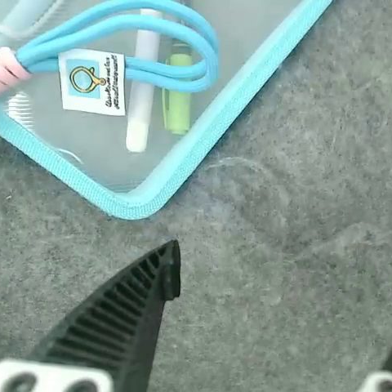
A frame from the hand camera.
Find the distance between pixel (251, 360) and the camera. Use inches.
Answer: approx. 9 inches
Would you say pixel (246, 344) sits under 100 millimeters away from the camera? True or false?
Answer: false
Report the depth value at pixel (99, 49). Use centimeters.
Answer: approx. 20 centimeters
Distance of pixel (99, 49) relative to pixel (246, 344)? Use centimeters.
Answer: approx. 19 centimeters
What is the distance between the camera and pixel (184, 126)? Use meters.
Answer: approx. 0.21 meters
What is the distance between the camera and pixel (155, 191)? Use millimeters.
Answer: approx. 203 millimeters
